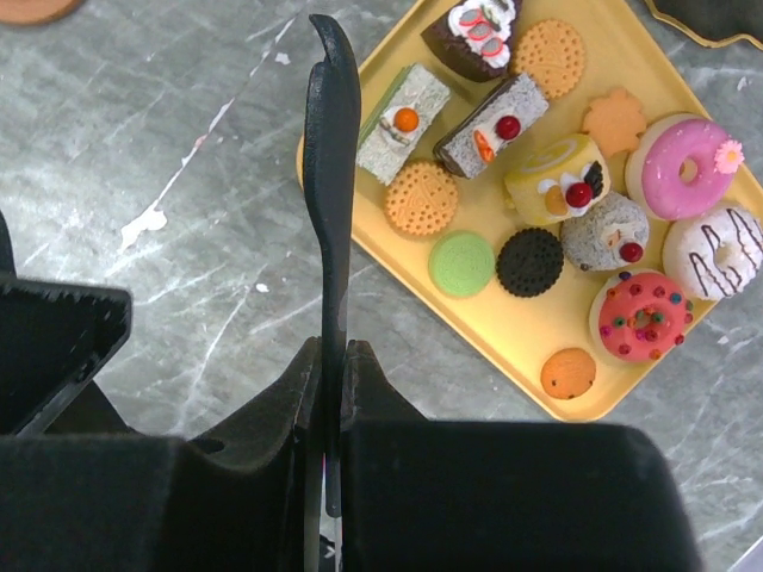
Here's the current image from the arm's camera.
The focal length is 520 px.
If the robot picked up the pink donut, which horizontal direction would it need to carry it to reach the orange macaron at (569, 373)?
A) right B) left
B
Getting the pink donut to the green macaron at (460, 263) means moving it which way on screen, right or left?
A) right B) left
B
Is the green macaron at (460, 263) too wide for a parallel gripper with a 2 cm stroke?
A) No B) Yes
B
In the image, is the pink donut up or down from the yellow tray at (513, 346)?
A) down B) up
B
Ignoring left and right, is the orange macaron at (569, 373) up or down from the pink donut in the picture?
A) down B) up
A
Getting the yellow tray at (513, 346) to the pink donut means moving it which way on screen, right or left?
A) left B) right
B
In the image, is the pink donut down or up with respect to the green macaron at (460, 263)?
A) up B) down
A
